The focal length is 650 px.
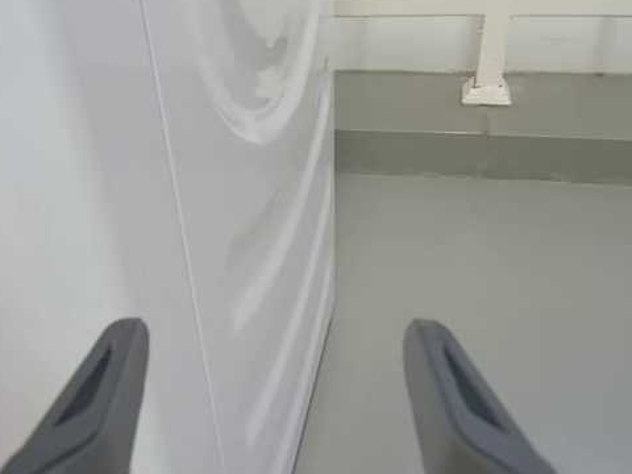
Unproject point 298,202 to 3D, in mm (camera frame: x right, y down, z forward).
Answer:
(-13, -25, 468)

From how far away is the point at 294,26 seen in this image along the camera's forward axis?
0.411m

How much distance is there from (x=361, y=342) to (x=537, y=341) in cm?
18.1

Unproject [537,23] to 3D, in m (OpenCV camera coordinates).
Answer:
(0.351, -0.340, 1.048)

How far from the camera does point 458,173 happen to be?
0.963 meters

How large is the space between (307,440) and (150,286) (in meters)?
0.392

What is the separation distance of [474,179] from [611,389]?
0.400 metres

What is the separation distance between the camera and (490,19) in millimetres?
931

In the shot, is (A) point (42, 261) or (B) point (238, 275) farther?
(B) point (238, 275)

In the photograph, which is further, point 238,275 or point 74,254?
point 238,275

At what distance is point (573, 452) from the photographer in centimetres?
57.3

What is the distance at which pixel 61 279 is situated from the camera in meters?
0.203

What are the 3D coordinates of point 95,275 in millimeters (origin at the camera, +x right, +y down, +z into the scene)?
(-70, 13, 200)

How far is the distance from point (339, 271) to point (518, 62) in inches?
21.38

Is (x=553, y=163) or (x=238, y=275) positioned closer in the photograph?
(x=238, y=275)

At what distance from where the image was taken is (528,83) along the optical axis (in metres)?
1.070

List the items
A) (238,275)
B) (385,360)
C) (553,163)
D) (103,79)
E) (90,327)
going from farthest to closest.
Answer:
(553,163), (385,360), (238,275), (90,327), (103,79)

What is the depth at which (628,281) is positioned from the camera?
2.498 ft

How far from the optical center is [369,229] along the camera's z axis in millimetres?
863

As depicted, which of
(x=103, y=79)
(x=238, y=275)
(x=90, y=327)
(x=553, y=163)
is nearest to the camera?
(x=103, y=79)

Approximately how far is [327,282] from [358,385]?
0.344ft

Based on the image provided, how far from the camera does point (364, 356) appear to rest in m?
0.669

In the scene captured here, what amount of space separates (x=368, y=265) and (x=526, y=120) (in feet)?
1.167
